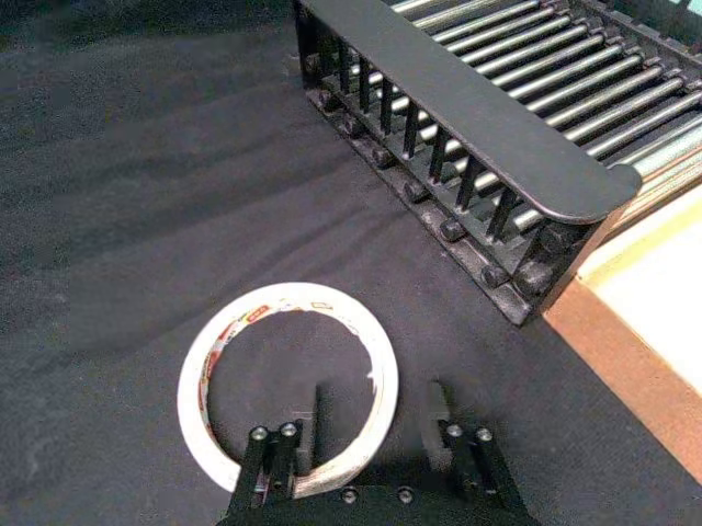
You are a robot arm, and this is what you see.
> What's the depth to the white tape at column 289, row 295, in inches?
Roughly 8.0in
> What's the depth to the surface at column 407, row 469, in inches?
Roughly 6.7in
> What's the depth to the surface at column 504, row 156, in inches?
Roughly 5.6in
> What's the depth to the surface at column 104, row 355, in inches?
Roughly 7.8in
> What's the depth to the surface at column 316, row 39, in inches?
Roughly 10.3in
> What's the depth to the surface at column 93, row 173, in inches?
Roughly 10.5in
